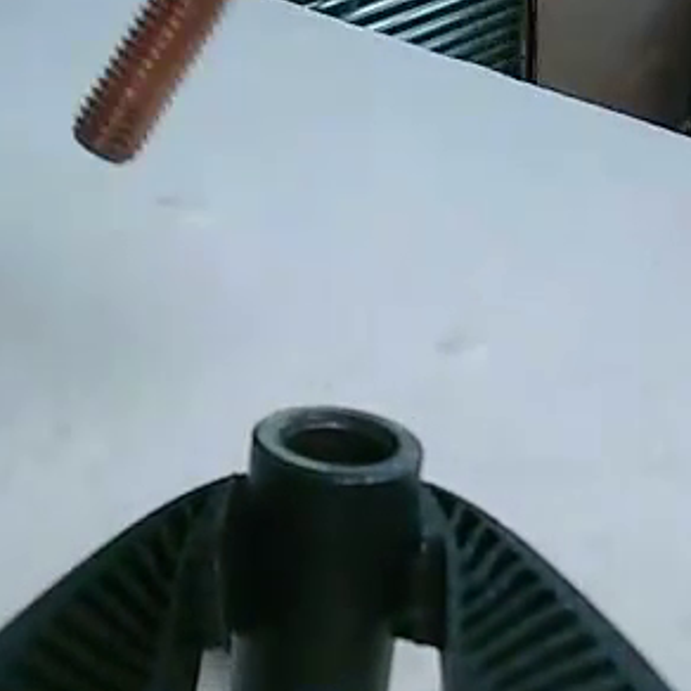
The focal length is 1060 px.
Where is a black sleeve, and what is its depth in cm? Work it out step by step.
Position in the image: (318, 659)
Edges: (225, 584), (417, 584)
Span in the image = 417 - 225 = 192 px
Real span: about 2.2 cm
Distance = focal length * real span / span in the image = 1060 * 2.2 / 192 = 12.1 cm
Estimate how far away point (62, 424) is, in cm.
30.5
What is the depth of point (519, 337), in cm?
34.9
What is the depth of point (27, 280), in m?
0.362
